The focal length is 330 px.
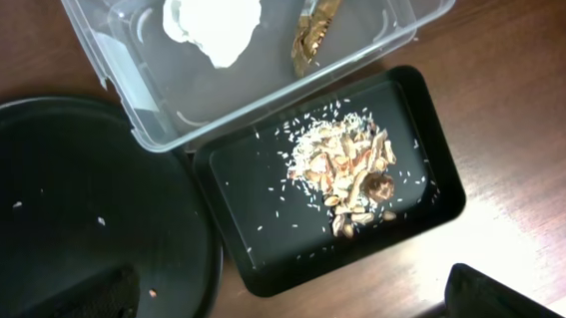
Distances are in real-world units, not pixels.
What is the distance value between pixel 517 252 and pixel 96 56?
1.727 feet

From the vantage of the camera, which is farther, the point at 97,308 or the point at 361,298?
the point at 361,298

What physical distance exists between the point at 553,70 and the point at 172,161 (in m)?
0.487

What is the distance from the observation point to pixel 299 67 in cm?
35.9

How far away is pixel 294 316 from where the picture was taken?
15.94 inches

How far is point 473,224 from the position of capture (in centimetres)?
40.4

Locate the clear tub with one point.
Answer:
[125, 77]

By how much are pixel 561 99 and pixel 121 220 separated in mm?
568

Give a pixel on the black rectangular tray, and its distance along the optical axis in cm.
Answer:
[428, 206], 39.8 cm

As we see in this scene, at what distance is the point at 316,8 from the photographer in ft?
1.164

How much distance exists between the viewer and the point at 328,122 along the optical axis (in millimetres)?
389

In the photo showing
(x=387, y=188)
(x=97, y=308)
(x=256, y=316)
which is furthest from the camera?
(x=256, y=316)

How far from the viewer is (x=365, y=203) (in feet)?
1.286

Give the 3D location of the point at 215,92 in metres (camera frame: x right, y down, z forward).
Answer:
(-0.079, -0.079, 0.383)

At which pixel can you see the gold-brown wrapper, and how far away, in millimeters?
(318, 27), 355 millimeters

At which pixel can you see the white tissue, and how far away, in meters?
(215, 17), 0.319 meters

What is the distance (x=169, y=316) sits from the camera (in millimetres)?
397

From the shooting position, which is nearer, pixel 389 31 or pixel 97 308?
pixel 97 308

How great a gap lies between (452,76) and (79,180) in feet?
1.538

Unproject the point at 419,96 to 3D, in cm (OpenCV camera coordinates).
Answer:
(15.8, -7.2, 36.8)

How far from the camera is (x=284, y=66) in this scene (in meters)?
0.385
